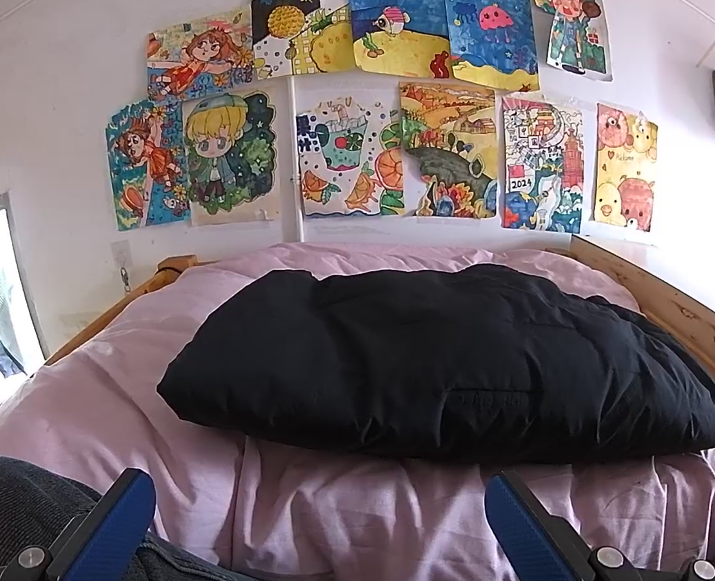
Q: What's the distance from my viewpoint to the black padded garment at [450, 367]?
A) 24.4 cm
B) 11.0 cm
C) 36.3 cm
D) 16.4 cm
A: A
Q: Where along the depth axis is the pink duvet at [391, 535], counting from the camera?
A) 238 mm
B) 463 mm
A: A
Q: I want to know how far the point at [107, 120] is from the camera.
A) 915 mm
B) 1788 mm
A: A
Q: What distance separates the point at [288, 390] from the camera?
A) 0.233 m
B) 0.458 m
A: A
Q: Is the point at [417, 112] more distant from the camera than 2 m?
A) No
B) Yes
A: A
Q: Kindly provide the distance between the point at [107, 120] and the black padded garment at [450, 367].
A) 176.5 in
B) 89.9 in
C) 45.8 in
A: C
